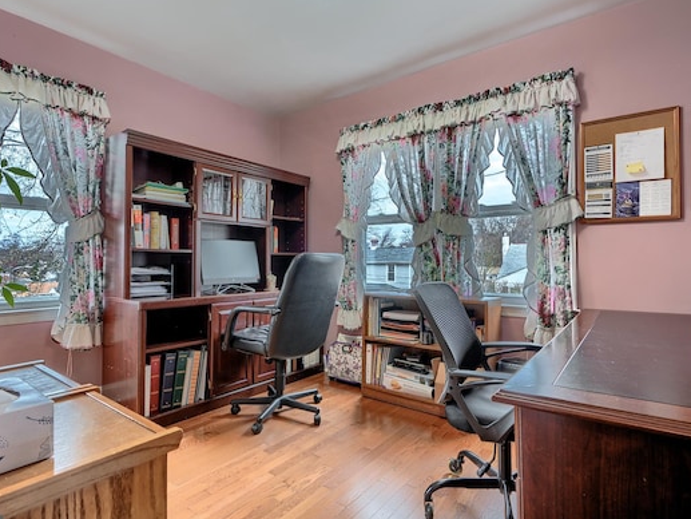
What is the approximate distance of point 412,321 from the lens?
2768mm

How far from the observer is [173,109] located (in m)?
3.03

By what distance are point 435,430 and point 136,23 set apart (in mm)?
3177

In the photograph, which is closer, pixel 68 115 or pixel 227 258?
pixel 68 115

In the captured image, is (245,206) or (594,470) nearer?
(594,470)

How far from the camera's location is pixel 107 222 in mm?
2505

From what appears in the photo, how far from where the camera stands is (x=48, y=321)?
239 cm

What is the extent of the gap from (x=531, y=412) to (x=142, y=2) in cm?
276

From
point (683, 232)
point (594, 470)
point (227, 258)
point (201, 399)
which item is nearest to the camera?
point (594, 470)

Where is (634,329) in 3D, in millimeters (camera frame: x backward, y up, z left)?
(-1587, -291, -1200)

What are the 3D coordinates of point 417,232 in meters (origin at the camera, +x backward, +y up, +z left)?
(-2.91, 0.21, -0.55)

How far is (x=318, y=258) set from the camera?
2.38 meters

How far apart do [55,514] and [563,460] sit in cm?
96

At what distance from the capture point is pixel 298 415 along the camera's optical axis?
2582 millimetres

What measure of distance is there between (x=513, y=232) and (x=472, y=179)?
0.47 metres

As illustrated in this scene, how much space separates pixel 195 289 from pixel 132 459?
2195 millimetres

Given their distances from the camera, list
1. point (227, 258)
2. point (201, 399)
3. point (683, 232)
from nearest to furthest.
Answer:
point (683, 232) → point (201, 399) → point (227, 258)

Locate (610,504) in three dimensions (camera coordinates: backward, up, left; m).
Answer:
(-0.78, -0.50, -0.54)

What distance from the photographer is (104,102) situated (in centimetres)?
255

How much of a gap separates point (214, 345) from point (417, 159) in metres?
2.06

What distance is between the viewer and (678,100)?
2.09 m

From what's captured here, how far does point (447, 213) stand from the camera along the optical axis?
277cm

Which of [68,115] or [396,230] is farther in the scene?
[396,230]
